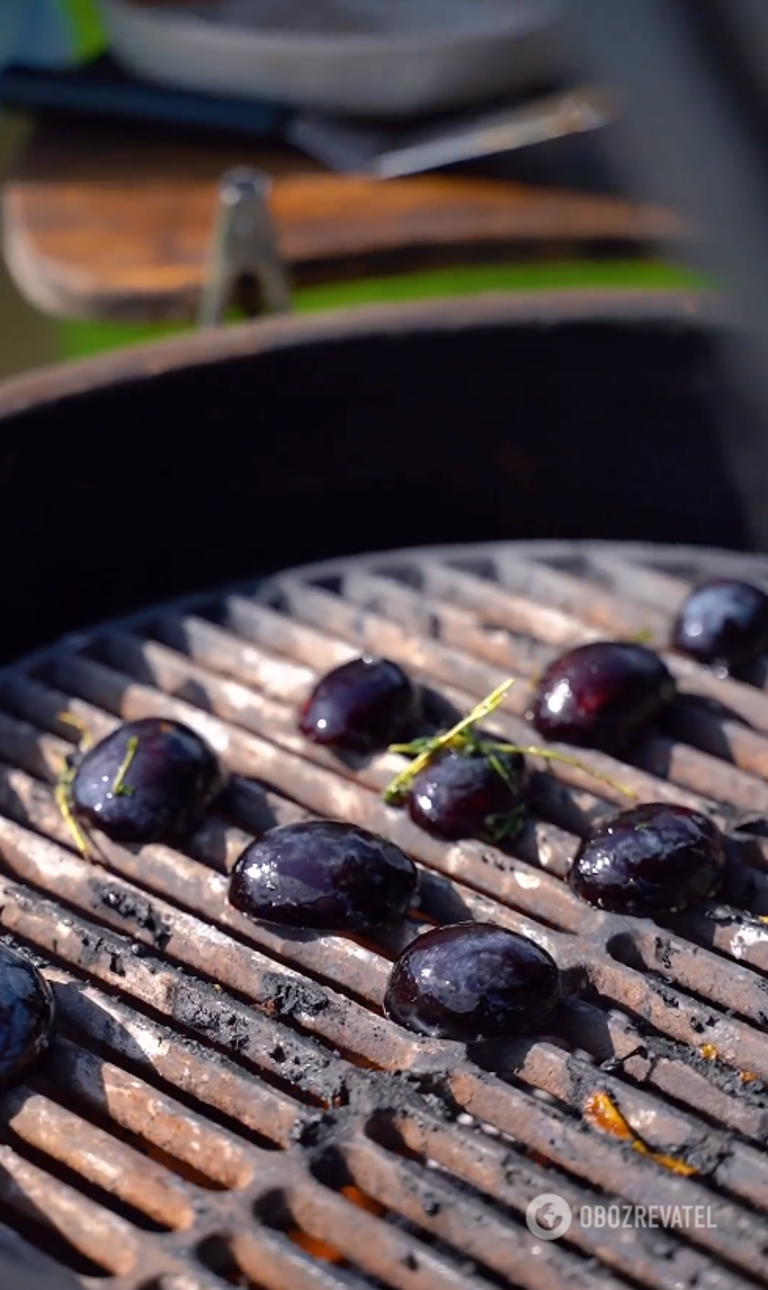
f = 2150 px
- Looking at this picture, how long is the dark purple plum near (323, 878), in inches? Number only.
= 1.8
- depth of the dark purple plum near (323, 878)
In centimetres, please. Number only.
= 53.0
